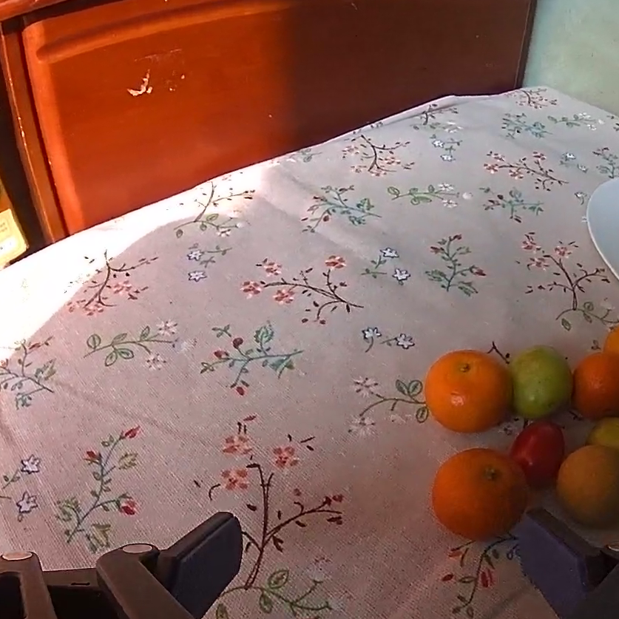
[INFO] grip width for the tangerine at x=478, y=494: 1.3 inches
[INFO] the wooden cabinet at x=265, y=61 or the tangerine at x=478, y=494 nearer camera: The tangerine
